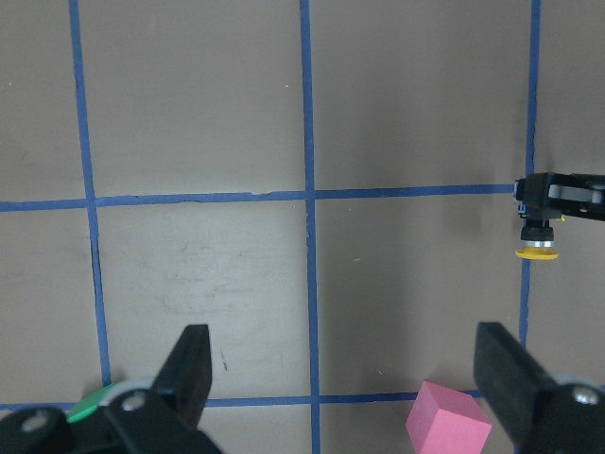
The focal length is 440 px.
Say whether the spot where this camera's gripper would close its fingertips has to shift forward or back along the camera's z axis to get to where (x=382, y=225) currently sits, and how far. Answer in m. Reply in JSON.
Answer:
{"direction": "forward", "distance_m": 0.327}

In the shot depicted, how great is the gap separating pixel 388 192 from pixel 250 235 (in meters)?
0.158

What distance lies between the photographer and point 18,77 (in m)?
0.461

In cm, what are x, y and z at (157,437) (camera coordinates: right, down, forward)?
(-2.9, 4.0, 8.3)

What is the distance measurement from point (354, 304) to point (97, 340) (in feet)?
0.965

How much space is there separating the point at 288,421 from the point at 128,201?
309 mm

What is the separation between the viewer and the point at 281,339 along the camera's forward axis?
0.502m

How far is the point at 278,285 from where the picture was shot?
1.620 feet

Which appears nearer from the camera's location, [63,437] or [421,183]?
[63,437]

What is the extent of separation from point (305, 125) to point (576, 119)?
0.290 meters

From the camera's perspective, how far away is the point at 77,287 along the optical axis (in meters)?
0.492

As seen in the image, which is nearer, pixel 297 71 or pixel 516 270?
pixel 297 71

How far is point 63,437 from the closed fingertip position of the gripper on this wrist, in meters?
0.092

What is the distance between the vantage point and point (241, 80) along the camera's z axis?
464 mm

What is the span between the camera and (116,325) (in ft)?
1.635

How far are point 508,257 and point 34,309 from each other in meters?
0.533

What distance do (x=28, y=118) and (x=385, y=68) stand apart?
0.380 metres

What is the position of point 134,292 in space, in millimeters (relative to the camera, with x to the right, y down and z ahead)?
(-196, 75, 493)

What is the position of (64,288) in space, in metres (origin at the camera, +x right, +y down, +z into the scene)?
(-0.274, 0.071, 0.492)

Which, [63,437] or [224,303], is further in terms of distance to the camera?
[224,303]

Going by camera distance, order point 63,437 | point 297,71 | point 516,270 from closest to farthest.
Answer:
point 63,437, point 297,71, point 516,270

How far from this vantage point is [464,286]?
49.6 cm

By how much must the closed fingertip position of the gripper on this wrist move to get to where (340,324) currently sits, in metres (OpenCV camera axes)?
(0.023, 0.074, 0.342)

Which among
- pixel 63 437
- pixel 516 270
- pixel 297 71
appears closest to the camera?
pixel 63 437

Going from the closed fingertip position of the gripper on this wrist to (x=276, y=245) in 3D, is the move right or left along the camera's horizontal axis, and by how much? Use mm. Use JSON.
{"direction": "left", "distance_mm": 49}

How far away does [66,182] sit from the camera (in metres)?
0.476

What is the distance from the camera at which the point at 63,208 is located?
0.480 meters
